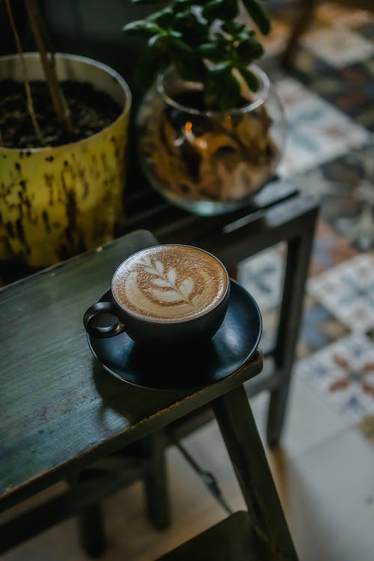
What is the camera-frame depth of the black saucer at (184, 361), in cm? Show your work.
Edges: (105, 370), (261, 313)
True span parallel to the image plane ≈ 15.1 cm
Span in the image = √((261 - 105)² + (370 - 313)²) = 166 px
Focal length ≈ 660 px
Depth = focal length · true span / span in the image = 660 · 15.1 / 166 = 60.0 cm
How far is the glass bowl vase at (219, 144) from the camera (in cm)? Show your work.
Edges: (199, 84), (200, 216)
True span parallel to the image plane ≈ 18.1 cm
Span in the image = √((200 - 199)² + (216 - 84)²) = 132 px
Depth = focal length · true span / span in the image = 660 · 18.1 / 132 = 90.5 cm
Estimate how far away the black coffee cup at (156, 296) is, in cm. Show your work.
Edges: (83, 314), (225, 314)
True span parallel to the image plane ≈ 12.7 cm
Span in the image = 225 - 83 = 142 px
Depth = focal length · true span / span in the image = 660 · 12.7 / 142 = 59.0 cm
